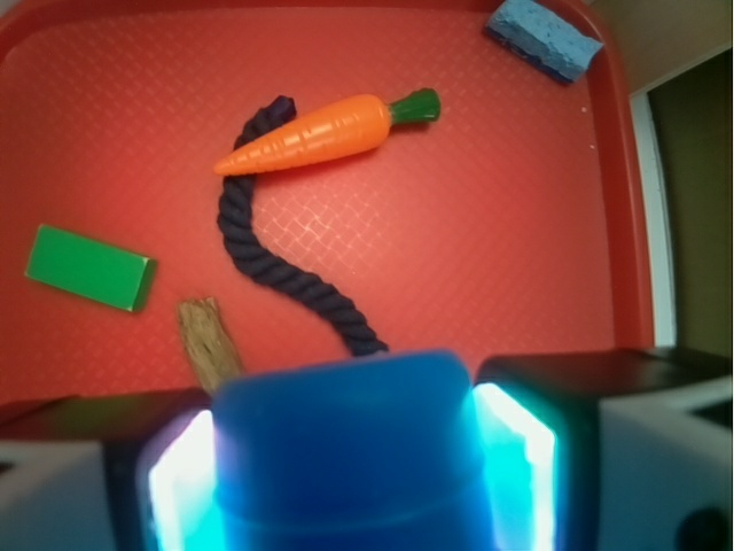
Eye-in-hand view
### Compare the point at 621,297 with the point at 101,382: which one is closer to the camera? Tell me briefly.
The point at 101,382 is closer to the camera.

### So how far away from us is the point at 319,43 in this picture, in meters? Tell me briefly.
Approximately 0.215 metres.

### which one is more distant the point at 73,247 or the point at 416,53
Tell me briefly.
The point at 416,53 is further.

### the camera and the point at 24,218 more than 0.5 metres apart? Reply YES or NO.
NO.

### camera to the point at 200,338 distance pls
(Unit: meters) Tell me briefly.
The point at 200,338 sits about 0.192 metres away.

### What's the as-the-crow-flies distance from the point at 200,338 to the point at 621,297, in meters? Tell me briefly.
Looks like 0.256 metres.

